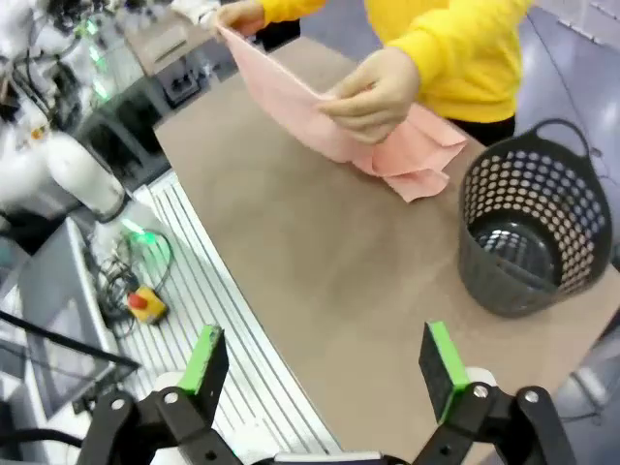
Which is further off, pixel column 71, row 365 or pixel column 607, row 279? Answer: pixel column 71, row 365
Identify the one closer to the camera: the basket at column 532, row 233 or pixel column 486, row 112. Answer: basket at column 532, row 233
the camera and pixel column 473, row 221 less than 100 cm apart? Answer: yes
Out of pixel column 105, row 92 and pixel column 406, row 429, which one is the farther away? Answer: pixel column 105, row 92
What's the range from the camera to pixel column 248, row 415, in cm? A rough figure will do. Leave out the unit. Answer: 69
